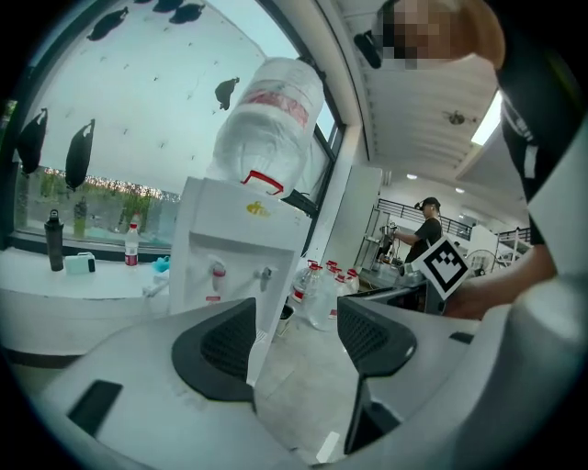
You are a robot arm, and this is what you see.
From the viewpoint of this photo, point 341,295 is 105.6cm away.
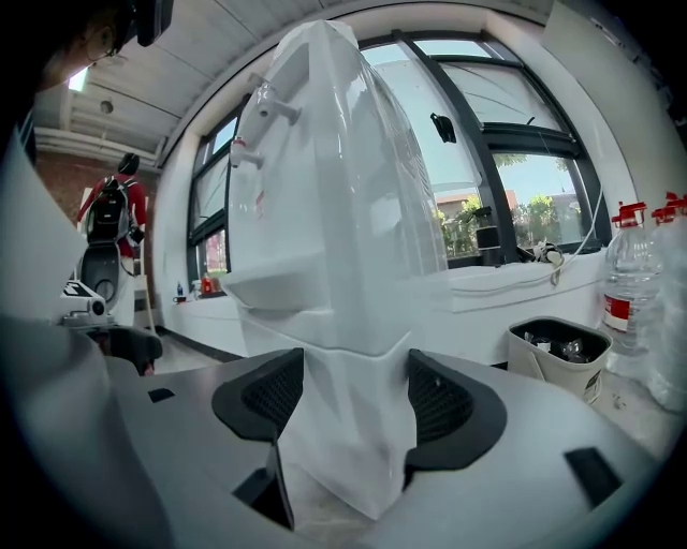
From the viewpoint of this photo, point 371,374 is 7.6cm away.
